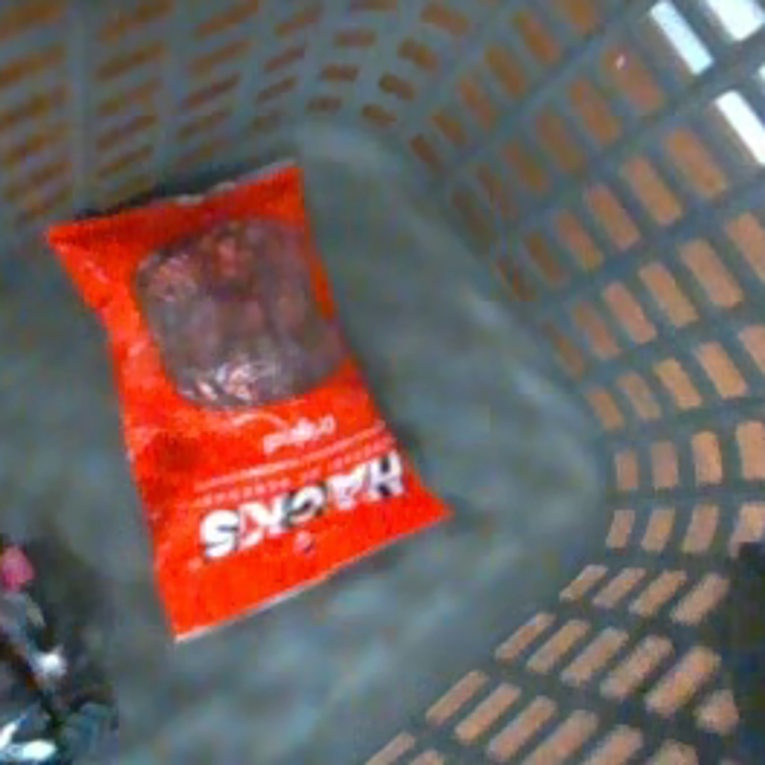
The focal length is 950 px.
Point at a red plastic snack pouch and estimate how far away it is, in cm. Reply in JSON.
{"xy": [282, 494], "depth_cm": 35.9}
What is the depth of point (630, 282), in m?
0.371
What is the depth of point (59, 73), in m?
0.284
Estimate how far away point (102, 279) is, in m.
0.369
